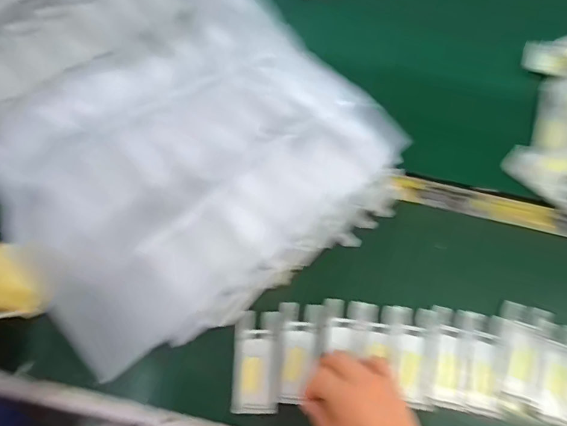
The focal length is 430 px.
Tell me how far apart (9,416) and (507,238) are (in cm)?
105.2

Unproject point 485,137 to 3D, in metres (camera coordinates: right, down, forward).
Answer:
(0.276, -0.103, 0.583)

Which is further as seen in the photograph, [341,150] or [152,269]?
[341,150]

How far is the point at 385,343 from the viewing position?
48.2cm

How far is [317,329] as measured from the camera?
0.490 meters

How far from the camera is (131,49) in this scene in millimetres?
503

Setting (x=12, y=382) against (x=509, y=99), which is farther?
(x=509, y=99)

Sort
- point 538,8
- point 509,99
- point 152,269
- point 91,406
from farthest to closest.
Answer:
point 538,8, point 509,99, point 91,406, point 152,269

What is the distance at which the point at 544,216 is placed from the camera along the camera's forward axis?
0.530m

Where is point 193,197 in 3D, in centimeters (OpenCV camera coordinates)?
(-9.4, -1.6, 44.3)

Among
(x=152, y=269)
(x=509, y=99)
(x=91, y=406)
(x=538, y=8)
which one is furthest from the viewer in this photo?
(x=538, y=8)

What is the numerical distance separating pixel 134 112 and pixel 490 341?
477 mm

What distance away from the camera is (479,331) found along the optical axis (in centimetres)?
49.1

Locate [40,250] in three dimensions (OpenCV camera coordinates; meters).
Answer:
(-0.241, 0.037, 0.422)

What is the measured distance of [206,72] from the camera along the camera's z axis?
1.635 ft

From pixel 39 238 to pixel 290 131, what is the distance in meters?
0.282

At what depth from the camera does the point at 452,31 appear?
0.587 m

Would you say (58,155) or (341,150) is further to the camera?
(341,150)

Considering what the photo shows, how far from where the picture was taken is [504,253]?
550 millimetres

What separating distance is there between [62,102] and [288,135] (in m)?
0.246

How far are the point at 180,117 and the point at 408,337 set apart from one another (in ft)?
1.175

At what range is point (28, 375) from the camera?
491 millimetres

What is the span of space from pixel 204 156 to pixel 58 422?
0.920 metres
